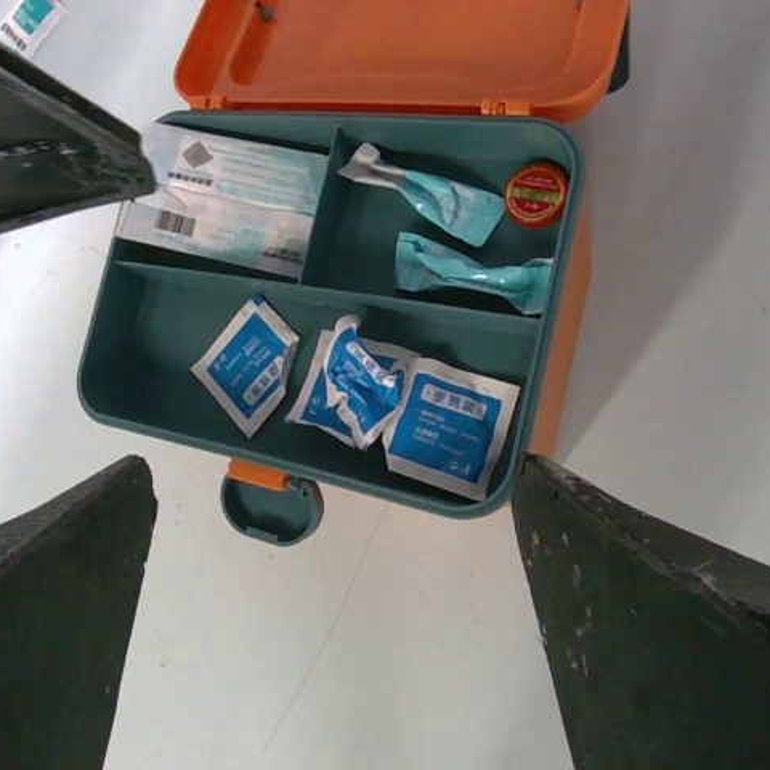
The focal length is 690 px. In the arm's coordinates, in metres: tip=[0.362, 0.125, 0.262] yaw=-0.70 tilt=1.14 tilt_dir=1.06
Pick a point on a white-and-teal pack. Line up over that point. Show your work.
White-and-teal pack: at (449, 429)
Where the gripper would land: (465, 498)
Offset right in the picture ≈ -0.005 m
Offset up in the picture ≈ 0.027 m
Picture right, in the arm's axes = (cos(yaw), sin(yaw)) = (cos(-0.70), sin(-0.70)) = (0.765, -0.644)
Picture up, in the arm's axes = (-sin(yaw), cos(yaw)) = (0.644, 0.765)
Move = offset right × picture right + offset up × picture up = -0.005 × (0.765, -0.644) + 0.027 × (0.644, 0.765) = (0.014, 0.024) m
New position = tip + move = (0.362, 0.125) + (0.014, 0.024) = (0.376, 0.149) m
Length of the move = √(0.014² + 0.024²) = 0.028 m
Lined up before the move (within 0.02 m)? 0.028 ≥ 0.02, so no
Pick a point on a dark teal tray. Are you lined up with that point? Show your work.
Dark teal tray: at (170, 297)
Where the gripper would land: (465, 498)
Offset right in the picture ≈ -0.146 m
Offset up in the picture ≈ 0.103 m
Picture right, in the arm's axes = (cos(yaw), sin(yaw)) = (cos(-0.70), sin(-0.70)) = (0.765, -0.644)
Picture up, in the arm's axes = (-sin(yaw), cos(yaw)) = (0.644, 0.765)
Move = offset right × picture right + offset up × picture up = -0.146 × (0.765, -0.644) + 0.103 × (0.644, 0.765) = (-0.045, 0.173) m
New position = tip + move = (0.362, 0.125) + (-0.045, 0.173) = (0.317, 0.298) m
Length of the move = √((-0.045)² + 0.173²) = 0.179 m
Lined up (within 0.02 m)? 0.179 ≥ 0.02, so no
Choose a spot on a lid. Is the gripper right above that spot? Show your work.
Lid: at (462, 56)
Where the gripper would land: (465, 498)
Offset right in the picture ≈ 0.005 m
Offset up in the picture ≈ 0.205 m
Picture right, in the arm's axes = (cos(yaw), sin(yaw)) = (cos(-0.70), sin(-0.70)) = (0.765, -0.644)
Picture up, in the arm's axes = (-sin(yaw), cos(yaw)) = (0.644, 0.765)
Move = offset right × picture right + offset up × picture up = 0.005 × (0.765, -0.644) + 0.205 × (0.644, 0.765) = (0.136, 0.154) m
New position = tip + move = (0.362, 0.125) + (0.136, 0.154) = (0.498, 0.279) m
Length of the move = √(0.136² + 0.154²) = 0.205 m
Lined up (within 0.02 m)? 0.205 ≥ 0.02, so no
